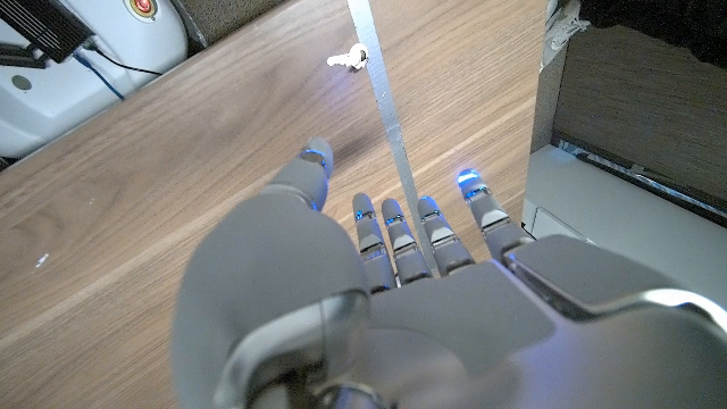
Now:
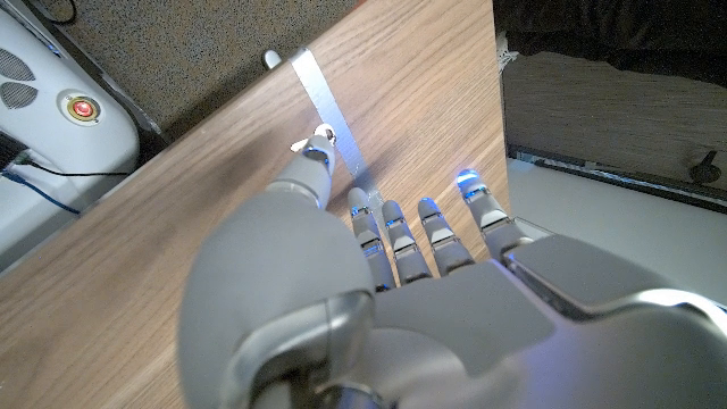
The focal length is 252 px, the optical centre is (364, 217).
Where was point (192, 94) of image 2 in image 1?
[239, 11]
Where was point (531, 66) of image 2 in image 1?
[602, 43]
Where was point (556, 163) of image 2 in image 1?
[599, 159]
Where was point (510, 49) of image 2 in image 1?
[581, 16]
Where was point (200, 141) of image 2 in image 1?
[252, 35]
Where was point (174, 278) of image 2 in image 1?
[217, 155]
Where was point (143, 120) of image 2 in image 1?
[192, 30]
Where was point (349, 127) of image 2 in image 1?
[382, 53]
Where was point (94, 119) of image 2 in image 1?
[152, 17]
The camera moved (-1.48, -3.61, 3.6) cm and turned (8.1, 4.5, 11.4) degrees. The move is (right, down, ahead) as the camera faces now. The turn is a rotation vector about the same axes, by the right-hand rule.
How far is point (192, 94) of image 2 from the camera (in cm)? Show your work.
In image 1: (239, 11)
Lens distortion: small, but non-square pixels can throw off triangulation
Depth by eye ≈ 86.1 cm
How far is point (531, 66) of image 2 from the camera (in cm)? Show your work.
In image 1: (602, 43)
Lens distortion: small, but non-square pixels can throw off triangulation
Depth by eye ≈ 135.6 cm
